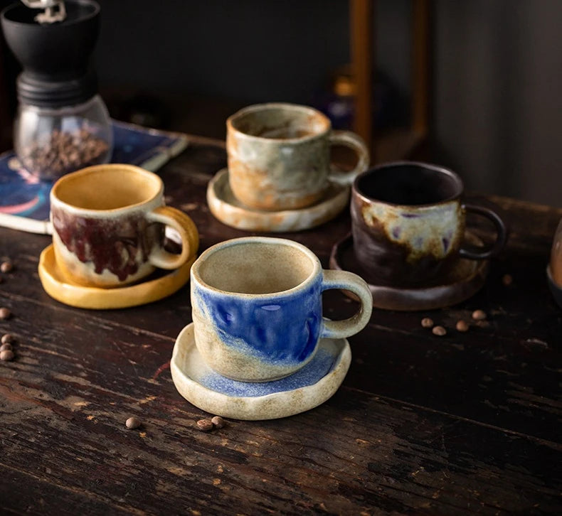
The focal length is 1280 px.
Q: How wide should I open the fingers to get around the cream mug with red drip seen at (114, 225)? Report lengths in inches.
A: The real-world width of the cream mug with red drip seen at (114, 225) is close to 4.6 inches.
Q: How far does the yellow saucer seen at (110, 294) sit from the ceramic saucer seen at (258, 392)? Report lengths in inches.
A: Taking depth into account, the ceramic saucer seen at (258, 392) and the yellow saucer seen at (110, 294) are 6.8 inches apart.
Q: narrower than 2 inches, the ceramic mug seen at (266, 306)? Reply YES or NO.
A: NO
